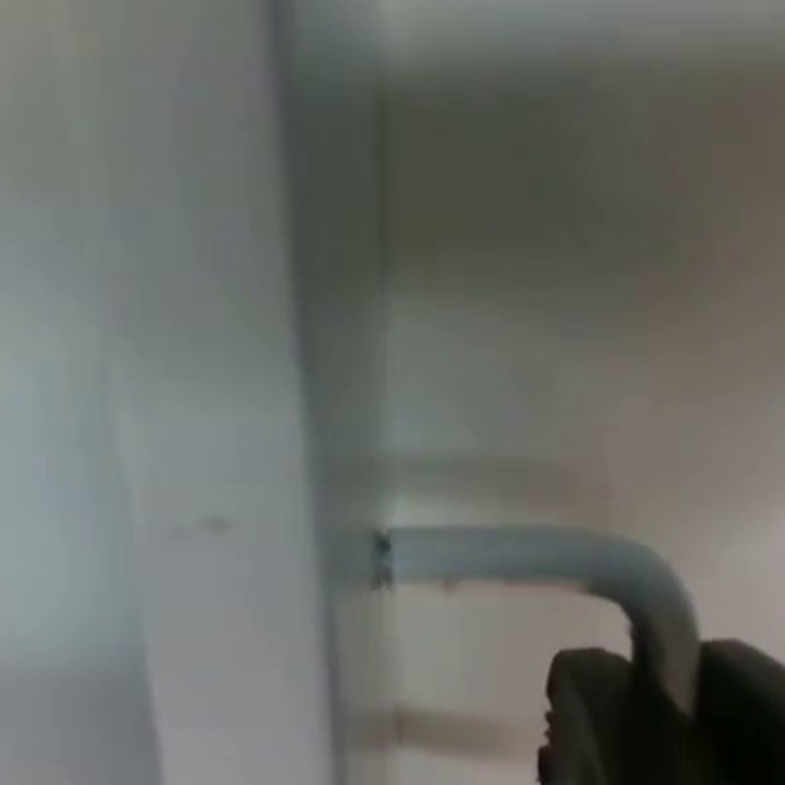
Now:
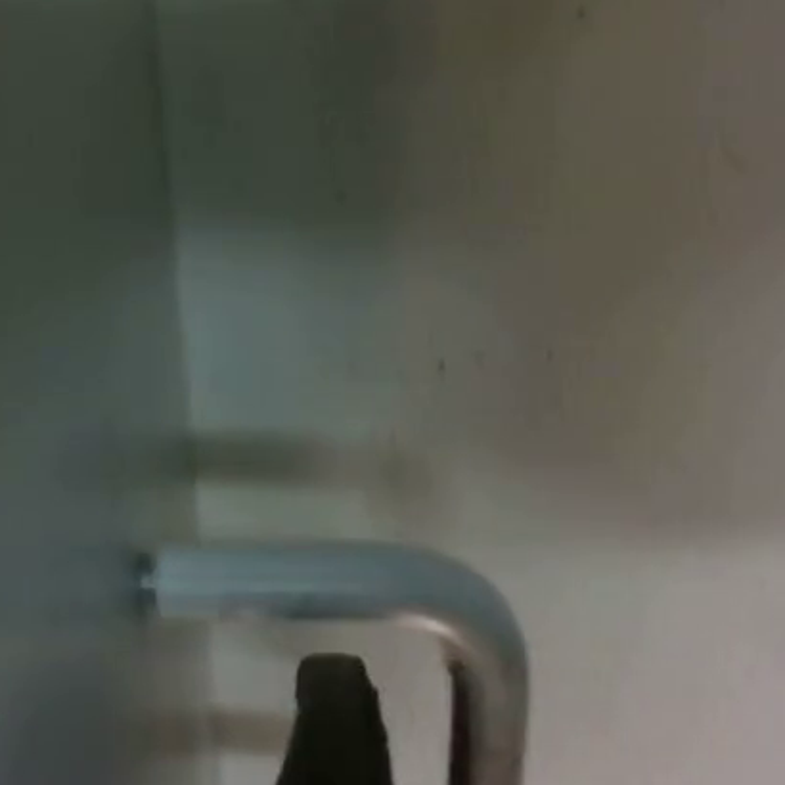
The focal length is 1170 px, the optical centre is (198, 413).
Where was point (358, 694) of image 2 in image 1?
on the gripper
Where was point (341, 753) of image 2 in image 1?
on the gripper
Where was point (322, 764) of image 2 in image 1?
on the gripper
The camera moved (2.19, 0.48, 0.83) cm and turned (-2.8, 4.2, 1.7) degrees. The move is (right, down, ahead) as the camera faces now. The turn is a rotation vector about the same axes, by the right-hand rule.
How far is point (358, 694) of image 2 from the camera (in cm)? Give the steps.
In image 1: it moves with the camera, so can't triangulate
Depth by eye ≈ 10.8 cm
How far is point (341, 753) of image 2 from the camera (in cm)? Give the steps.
In image 1: it moves with the camera, so can't triangulate
Depth by eye ≈ 9.6 cm
